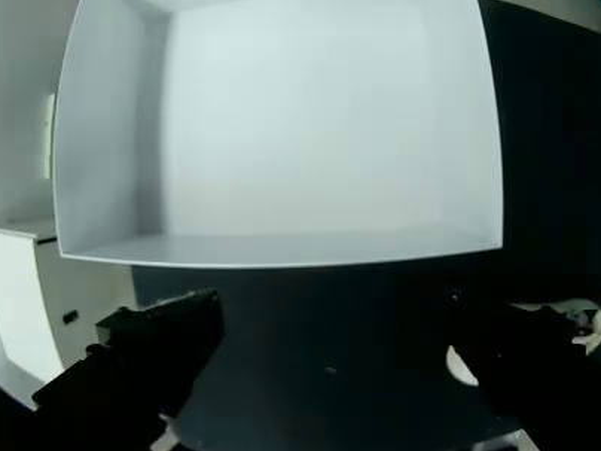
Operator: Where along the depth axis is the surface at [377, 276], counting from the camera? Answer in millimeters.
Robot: Somewhere near 350 mm.
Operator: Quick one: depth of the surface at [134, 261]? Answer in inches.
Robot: Somewhere near 9.3 in.
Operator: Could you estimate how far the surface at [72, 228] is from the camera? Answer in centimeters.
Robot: Somewhere near 26.1 cm.
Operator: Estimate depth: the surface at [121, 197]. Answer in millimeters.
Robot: That's 338 mm.
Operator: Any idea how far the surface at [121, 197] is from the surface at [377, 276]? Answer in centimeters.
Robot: 31.8 cm
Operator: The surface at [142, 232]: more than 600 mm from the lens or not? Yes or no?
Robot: No.
